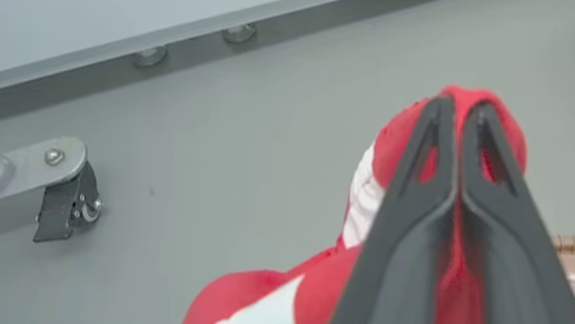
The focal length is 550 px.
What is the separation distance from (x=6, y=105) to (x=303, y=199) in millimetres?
358

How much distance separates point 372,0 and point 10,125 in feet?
1.412

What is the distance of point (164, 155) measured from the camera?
0.615 meters

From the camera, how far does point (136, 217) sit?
22.79 inches

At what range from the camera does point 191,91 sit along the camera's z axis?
656mm

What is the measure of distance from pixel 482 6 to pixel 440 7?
0.055 m

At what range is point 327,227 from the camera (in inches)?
21.00

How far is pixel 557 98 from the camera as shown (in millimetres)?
565

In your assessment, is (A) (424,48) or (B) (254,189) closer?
(B) (254,189)

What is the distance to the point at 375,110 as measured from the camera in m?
0.597

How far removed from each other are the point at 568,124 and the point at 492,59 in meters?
0.124

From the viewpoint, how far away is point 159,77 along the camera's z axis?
0.679 m

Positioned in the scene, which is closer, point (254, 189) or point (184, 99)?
point (254, 189)

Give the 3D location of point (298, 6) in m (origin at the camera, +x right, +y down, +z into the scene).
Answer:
(0.011, -0.175, 0.614)

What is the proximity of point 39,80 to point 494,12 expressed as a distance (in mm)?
548

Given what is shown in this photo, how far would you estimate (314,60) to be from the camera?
65.5 centimetres

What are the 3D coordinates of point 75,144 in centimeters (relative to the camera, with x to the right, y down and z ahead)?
(-17.9, -1.8, 53.9)

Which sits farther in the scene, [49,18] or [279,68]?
[279,68]

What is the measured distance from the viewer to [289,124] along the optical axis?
60.8 cm

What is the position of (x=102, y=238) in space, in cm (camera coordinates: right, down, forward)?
(-16.2, 6.7, 57.2)

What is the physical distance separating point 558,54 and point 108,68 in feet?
1.763
